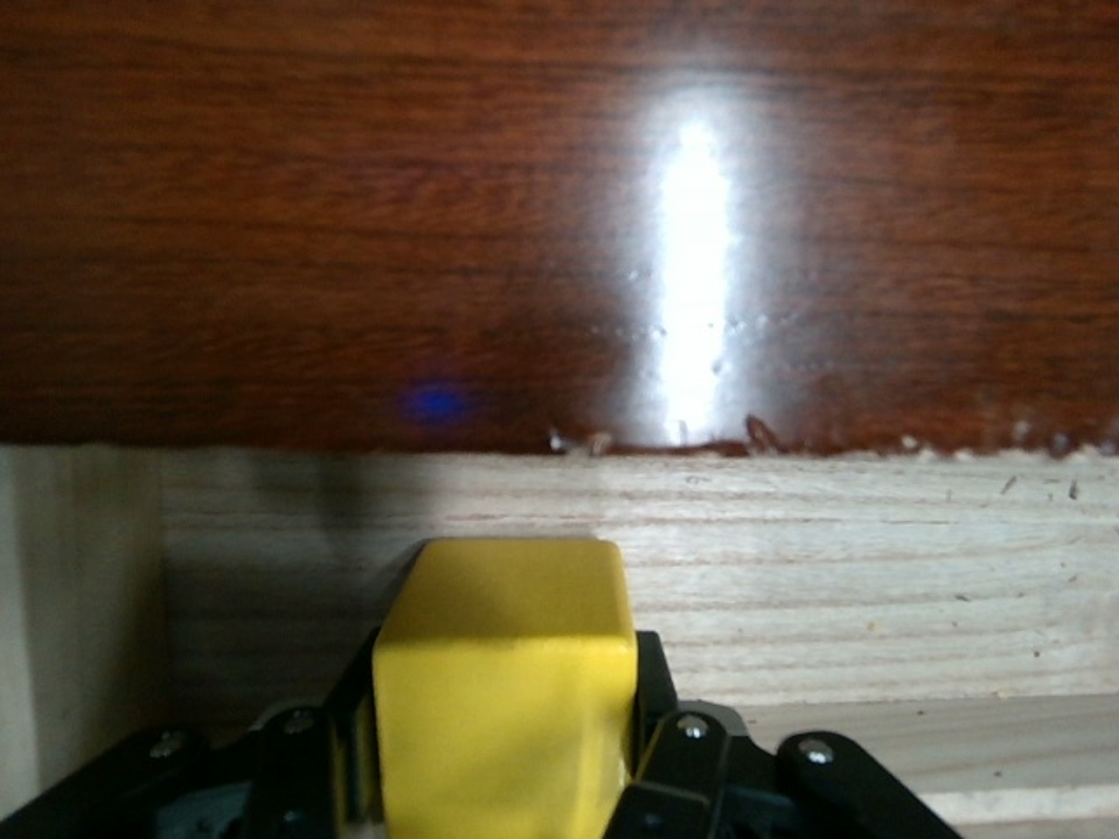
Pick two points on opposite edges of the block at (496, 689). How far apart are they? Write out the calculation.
Real span ≈ 4.8 cm
Endpoints: (375, 689), (635, 689)
Apparent span = 635 − 375 = 260 px
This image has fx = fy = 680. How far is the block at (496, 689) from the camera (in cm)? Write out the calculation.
Distance from the camera = focal length × real span ÷ apparent span = 680 × 4.8 ÷ 260 = 12.6 cm
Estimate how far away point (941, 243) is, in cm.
8.8
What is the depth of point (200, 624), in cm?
17.1
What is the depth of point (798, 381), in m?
0.088
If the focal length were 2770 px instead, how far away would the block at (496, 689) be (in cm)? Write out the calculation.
Distance from the camera = focal length × real span ÷ apparent span = 2770 × 4.8 ÷ 260 = 51.1 cm
